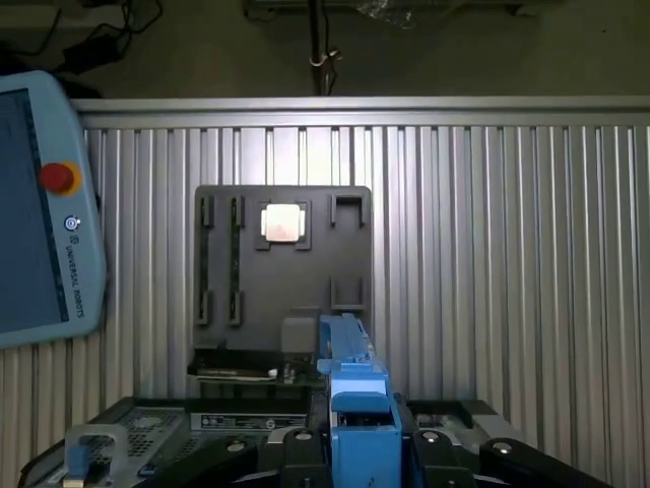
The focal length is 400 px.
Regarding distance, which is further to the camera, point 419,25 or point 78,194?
point 419,25

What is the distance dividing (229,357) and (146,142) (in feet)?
0.890

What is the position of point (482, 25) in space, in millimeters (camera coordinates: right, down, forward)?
(533, -747, 1328)

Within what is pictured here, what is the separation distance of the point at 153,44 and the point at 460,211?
51.08 inches

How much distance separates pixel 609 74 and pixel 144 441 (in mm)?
1658

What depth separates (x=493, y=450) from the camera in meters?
0.093

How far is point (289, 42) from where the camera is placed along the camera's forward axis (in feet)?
4.368

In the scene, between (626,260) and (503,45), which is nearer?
(626,260)

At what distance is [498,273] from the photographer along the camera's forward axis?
1.542ft

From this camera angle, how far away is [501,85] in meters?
1.314

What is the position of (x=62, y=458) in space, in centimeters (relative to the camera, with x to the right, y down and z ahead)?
(-21.8, 17.4, 32.9)

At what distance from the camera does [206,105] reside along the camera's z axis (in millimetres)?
475

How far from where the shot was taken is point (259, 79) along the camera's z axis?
132.5cm

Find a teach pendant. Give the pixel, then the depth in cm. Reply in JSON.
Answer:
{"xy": [41, 202], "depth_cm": 43.5}

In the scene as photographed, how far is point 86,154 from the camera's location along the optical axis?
44.0cm

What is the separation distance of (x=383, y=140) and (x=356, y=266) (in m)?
0.154

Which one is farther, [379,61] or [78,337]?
[379,61]

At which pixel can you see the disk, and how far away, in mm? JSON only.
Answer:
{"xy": [354, 408], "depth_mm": 104}

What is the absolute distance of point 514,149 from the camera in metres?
0.479
